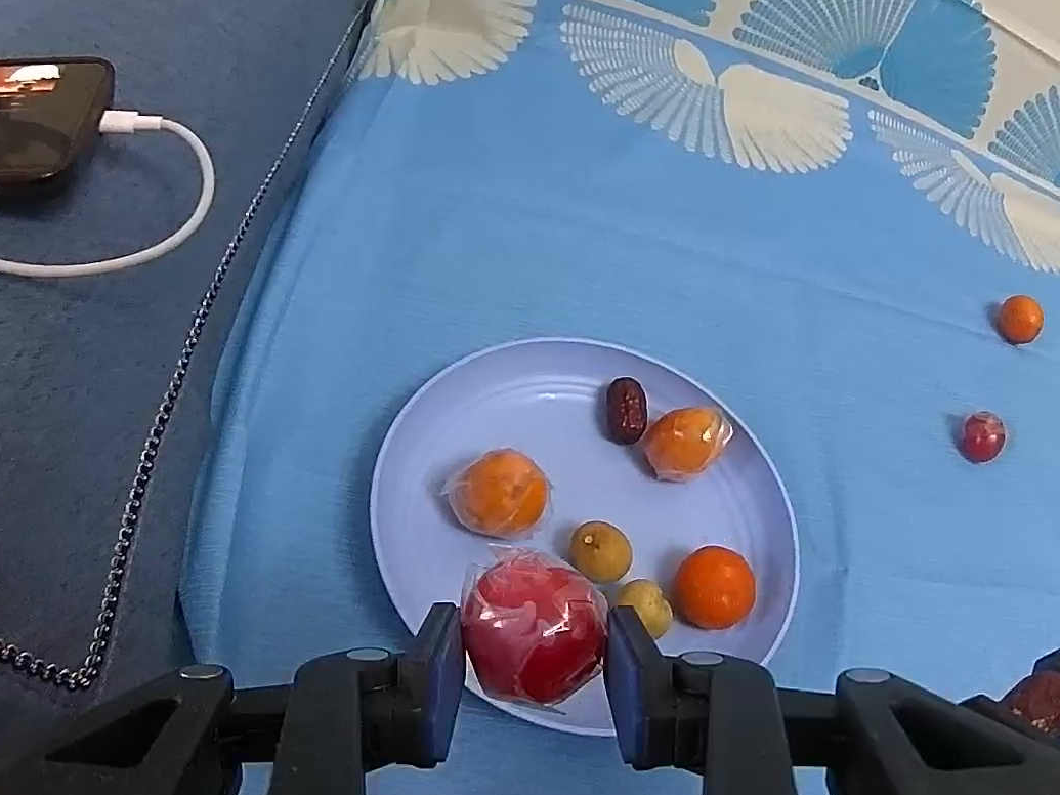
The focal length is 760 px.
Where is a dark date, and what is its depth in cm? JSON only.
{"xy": [624, 409], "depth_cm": 37.0}
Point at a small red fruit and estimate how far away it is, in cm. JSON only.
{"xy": [981, 436], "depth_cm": 42.0}
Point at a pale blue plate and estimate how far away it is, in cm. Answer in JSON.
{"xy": [457, 409], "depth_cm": 35.5}
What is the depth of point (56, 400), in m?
0.210
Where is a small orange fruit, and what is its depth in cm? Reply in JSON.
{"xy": [1020, 320], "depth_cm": 48.4}
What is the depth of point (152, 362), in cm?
27.3
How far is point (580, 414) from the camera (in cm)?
37.9
